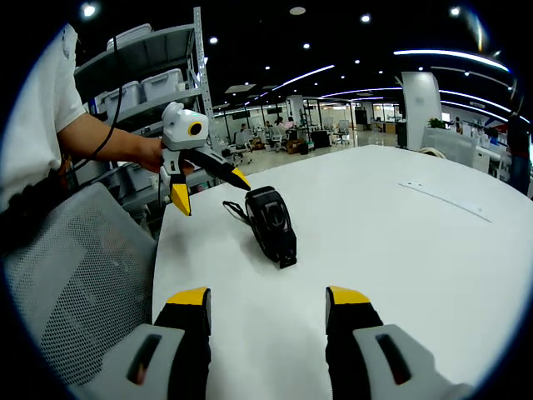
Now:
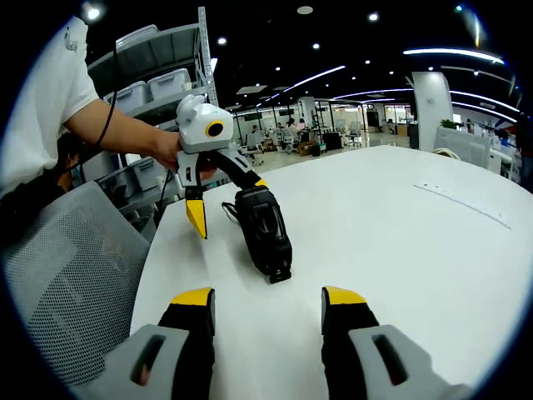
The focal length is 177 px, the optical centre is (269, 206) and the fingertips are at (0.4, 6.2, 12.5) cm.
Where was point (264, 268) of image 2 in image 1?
[274, 256]
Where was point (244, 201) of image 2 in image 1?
[256, 200]
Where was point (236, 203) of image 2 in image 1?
[247, 202]
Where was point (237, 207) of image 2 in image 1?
[249, 205]
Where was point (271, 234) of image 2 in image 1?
[280, 227]
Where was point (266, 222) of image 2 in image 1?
[276, 216]
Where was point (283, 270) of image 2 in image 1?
[290, 256]
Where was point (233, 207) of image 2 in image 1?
[235, 205]
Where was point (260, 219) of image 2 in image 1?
[271, 215]
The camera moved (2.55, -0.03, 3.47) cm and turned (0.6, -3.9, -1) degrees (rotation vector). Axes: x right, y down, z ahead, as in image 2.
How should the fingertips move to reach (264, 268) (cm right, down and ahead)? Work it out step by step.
Match in image 1: (274, 256)
Lens distortion: small
Corrected for the turn = (274, 256) rotated by (-0.6, 3.9, 1) degrees = (285, 258)
Parallax in x = 285 − 264 = 21 px
Pixels from centre = 285 − 269 = 16 px
Depth = (focal length × move right − pixels from centre × move ahead) ÷ parallax = (177 × 2.55 − 16 × 3.47) ÷ 21 = (451.35 − 55.52) ÷ 21 = 395.83 ÷ 21 = 18.8 cm
Right of the camera ≈ -0.5 cm
Down from the camera ≈ 7.0 cm
Offset = (right, down, depth) − fingertips = (-0.5, 7.0, 18.8) − (0.4, 6.2, 12.5) = (-0.9, 0.8, 6.3) cm
Is that point where the fingertips would close? no
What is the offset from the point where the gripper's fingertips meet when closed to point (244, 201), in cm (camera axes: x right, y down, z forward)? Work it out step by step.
Match in image 1: (256, 200)
Lens distortion: small
Corrected for the turn = (256, 200) rotated by (-0.6, 3.9, 1) degrees = (268, 202)
Parallax in x = 268 − 244 = 24 px
Pixels from centre = 268 − 269 = -1 px
Depth = (focal length × move right − pixels from centre × move ahead) ÷ parallax = (177 × 2.55 − (-1) × 3.47) ÷ 24 = (451.35 − (-3.47)) ÷ 24 = 454.82 ÷ 24 = 19.0 cm
Right of the camera = (x − centre x) × depth ÷ focal length = (244 − 269) × 19.0 ÷ 177 = -2.7 cm
Down from the camera = (y − centre y) × depth ÷ focal length = (201 − 206) × 19.0 ÷ 177 = -0.5 cm
Offset = (right, down, depth) − fingertips = (-2.7, -0.5, 19.0) − (0.4, 6.2, 12.5) = (-3.1, -6.7, 6.5) cm
Is that point where the fingertips would close? no
